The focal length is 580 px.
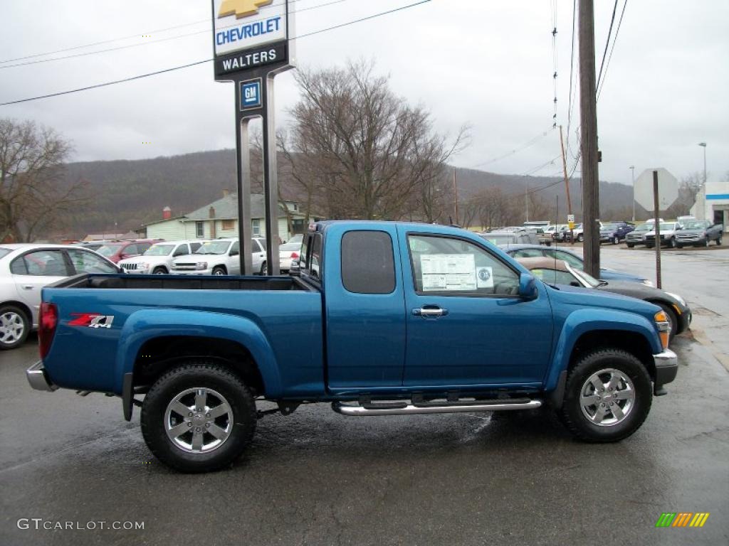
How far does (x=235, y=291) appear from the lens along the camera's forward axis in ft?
14.1

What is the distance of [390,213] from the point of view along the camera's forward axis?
36344 mm

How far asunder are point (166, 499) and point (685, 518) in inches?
132

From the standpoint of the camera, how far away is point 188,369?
4.30 metres

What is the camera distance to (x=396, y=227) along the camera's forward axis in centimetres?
473

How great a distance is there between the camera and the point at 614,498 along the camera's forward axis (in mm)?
3906

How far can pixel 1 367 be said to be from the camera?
304 inches

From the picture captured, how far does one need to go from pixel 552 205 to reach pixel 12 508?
8040 centimetres

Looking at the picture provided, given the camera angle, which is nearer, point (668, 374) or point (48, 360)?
point (48, 360)

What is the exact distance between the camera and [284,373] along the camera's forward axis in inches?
172

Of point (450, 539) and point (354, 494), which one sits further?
point (354, 494)

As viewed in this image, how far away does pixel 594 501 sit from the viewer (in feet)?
12.6

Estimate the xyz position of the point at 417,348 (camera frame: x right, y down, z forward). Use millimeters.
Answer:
(409, 585, 4469)

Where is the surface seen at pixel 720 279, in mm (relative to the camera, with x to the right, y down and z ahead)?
(11812, 201, 19203)

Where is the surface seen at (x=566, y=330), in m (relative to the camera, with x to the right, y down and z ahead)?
(1.64, 0.46, 4.70)

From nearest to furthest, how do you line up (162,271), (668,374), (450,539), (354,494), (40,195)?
(450,539) < (354,494) < (668,374) < (162,271) < (40,195)

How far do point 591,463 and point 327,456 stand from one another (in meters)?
2.06

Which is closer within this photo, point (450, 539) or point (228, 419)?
point (450, 539)

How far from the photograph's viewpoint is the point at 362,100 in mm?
34594

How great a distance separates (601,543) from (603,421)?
5.56 ft

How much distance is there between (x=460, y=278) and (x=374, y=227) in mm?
808

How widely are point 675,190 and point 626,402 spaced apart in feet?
25.3

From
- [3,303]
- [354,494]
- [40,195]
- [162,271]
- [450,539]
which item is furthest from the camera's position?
[40,195]
